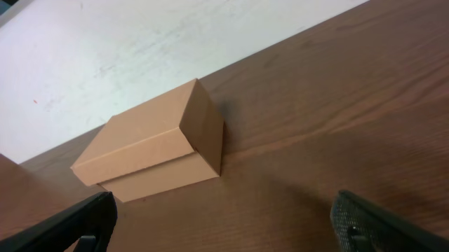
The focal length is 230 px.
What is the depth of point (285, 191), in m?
0.26
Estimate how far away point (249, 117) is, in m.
0.39
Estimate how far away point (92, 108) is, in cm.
72.7
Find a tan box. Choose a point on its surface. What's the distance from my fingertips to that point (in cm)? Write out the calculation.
Where the fingertips would meet: pixel (221, 208), depth ≈ 9.5 cm
Tan box: pixel (151, 153), depth ≈ 29.4 cm
Ahead = object depth − fingertip depth = 29.4 − 9.5 = 19.9 cm
Right of the fingertips ≈ -9.1 cm
Down from the fingertips ≈ 0.2 cm
Total distance = √(ahead² + right² + down²) = √(19.9² + (-9.1)² + 0.2²) = 21.9 cm
